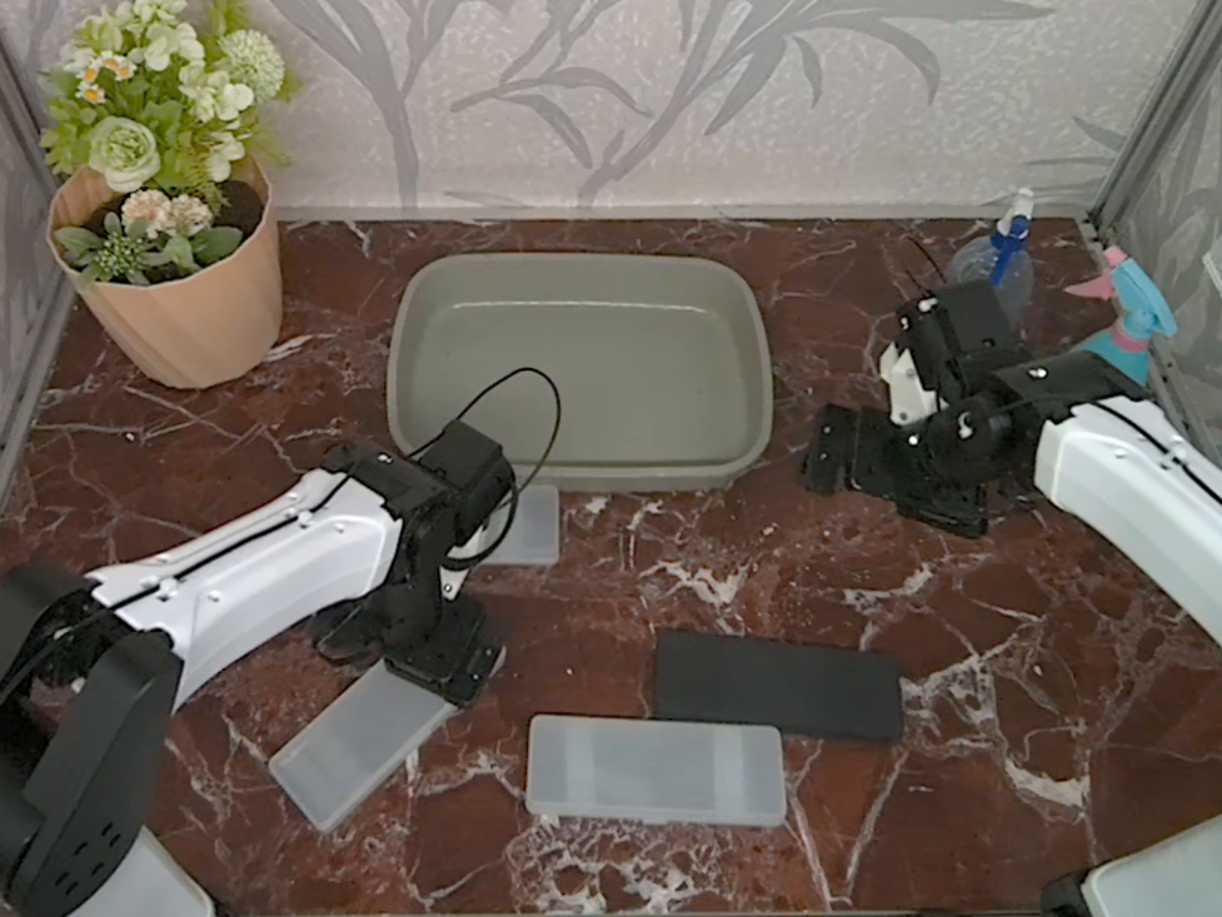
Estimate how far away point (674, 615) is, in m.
0.935
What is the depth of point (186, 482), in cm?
102.0
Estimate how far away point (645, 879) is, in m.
0.800
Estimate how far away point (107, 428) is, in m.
1.055
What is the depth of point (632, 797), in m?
0.830
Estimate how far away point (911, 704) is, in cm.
88.3
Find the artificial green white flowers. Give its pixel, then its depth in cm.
(156, 107), 91.9 cm
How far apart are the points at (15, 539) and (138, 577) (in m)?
0.568
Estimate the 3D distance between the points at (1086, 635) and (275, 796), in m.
0.676
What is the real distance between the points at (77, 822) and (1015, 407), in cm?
51.2
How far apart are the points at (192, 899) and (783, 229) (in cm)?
86.7
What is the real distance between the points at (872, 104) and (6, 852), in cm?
102.6
